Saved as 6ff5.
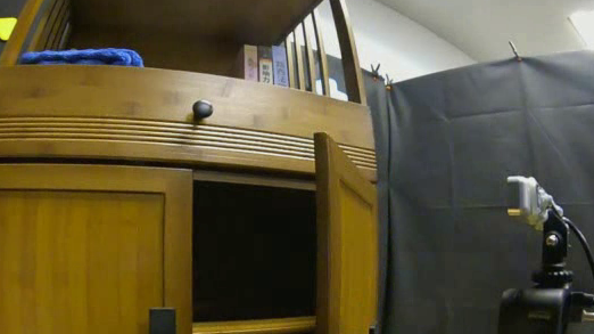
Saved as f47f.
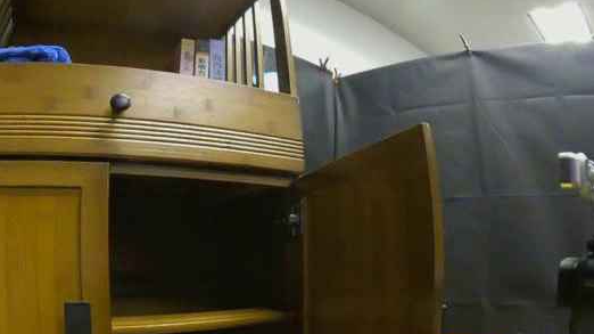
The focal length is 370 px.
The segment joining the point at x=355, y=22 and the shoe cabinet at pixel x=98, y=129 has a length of 106 inches.
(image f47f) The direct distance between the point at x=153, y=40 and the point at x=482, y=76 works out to 44 inches.
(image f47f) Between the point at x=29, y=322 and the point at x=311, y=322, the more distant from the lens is the point at x=311, y=322.
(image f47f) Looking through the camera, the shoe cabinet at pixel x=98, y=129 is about 16 inches away.
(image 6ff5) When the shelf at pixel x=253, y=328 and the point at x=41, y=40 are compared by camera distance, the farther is the point at x=41, y=40.
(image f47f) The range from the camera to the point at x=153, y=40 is 36 inches.
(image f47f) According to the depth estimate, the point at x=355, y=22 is 105 inches from the camera.
